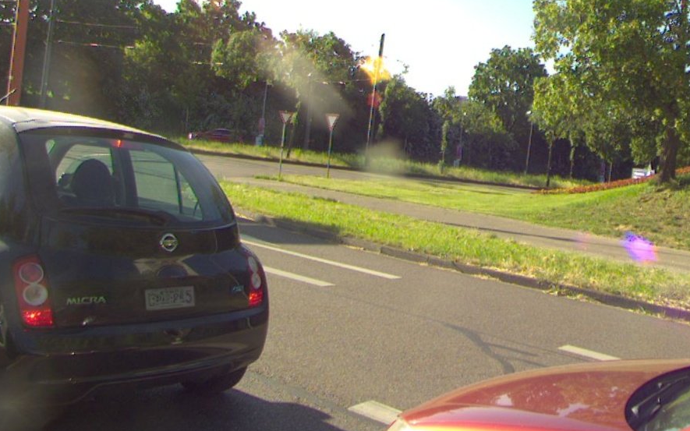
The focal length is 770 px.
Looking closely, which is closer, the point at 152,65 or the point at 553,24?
the point at 553,24

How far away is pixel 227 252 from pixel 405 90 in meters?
59.0

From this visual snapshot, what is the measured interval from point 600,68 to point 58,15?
5572cm

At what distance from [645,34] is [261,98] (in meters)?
60.7

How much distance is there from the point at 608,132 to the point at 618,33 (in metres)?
22.2

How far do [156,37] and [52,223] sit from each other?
246 ft

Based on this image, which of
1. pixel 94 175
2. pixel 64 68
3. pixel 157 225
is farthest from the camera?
pixel 64 68

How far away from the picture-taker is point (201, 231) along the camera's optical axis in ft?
14.1

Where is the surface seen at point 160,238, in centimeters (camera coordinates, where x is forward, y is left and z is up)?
(401, 89, -10)

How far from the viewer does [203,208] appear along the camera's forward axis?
14.8ft

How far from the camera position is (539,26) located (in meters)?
21.6

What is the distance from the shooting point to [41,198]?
12.7 feet

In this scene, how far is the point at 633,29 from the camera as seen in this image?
1813 cm

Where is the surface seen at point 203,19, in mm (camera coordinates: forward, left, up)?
(77511, 13464, 18483)

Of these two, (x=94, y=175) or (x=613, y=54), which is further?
(x=613, y=54)

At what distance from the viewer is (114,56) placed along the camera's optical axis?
67532 mm

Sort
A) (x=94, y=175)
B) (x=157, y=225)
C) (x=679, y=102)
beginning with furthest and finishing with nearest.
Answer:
(x=679, y=102) → (x=94, y=175) → (x=157, y=225)

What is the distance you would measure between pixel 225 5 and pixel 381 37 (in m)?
35.4

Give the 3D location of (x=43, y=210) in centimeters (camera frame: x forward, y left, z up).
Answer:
(377, 134, 3)

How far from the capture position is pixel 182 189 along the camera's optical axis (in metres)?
4.38

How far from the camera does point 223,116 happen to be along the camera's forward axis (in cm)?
7672

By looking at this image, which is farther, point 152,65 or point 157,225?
point 152,65

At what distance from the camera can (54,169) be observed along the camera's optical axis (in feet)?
13.1
